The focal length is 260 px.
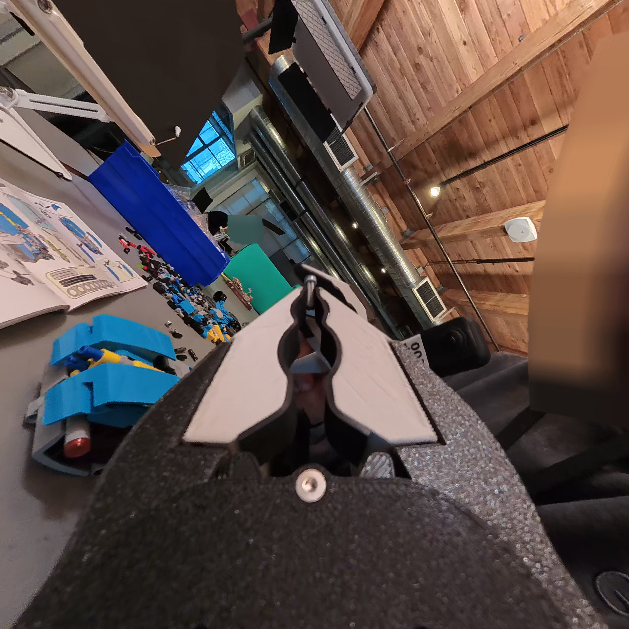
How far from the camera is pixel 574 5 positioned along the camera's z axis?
143.3 centimetres

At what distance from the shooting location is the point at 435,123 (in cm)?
254.9

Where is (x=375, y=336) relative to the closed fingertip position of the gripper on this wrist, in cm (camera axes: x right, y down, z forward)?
(2.2, 2.3, -5.5)

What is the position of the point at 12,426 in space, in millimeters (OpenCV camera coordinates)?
(-137, 51, 120)

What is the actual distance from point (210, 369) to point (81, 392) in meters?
0.076

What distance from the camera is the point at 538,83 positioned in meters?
2.061

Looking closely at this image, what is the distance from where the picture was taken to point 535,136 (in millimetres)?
2314

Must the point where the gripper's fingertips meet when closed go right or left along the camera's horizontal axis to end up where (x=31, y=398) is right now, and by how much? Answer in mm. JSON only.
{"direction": "left", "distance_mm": 146}

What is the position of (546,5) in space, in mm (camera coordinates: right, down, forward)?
(1552, -2067, 1767)

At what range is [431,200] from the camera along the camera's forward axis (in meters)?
3.816

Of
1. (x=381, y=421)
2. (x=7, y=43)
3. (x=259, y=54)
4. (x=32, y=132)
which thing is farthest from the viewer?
(x=259, y=54)

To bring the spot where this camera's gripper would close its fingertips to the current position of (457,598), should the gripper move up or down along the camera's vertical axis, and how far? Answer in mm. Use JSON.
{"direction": "down", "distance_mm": 56}

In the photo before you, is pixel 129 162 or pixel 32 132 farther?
pixel 129 162

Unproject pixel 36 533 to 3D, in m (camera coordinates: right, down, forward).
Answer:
(-0.108, 0.085, 0.103)

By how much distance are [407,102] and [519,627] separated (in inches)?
161.48

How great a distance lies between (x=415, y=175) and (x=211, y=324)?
411.5cm

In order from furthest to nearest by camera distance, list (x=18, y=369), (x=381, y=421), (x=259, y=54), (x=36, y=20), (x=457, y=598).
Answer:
(x=259, y=54), (x=36, y=20), (x=18, y=369), (x=381, y=421), (x=457, y=598)

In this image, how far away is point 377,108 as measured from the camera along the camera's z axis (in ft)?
11.374

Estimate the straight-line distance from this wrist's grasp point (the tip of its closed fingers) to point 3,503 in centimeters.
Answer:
15.6

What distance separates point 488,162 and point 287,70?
2711 millimetres

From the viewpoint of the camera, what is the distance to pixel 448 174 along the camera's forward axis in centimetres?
330.1

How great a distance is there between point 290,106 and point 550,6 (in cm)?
280.5

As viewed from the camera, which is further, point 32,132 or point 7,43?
point 7,43

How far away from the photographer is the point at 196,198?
3048mm

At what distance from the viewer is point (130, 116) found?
1.170 feet

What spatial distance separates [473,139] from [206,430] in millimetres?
3687

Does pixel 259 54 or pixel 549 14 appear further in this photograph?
pixel 259 54
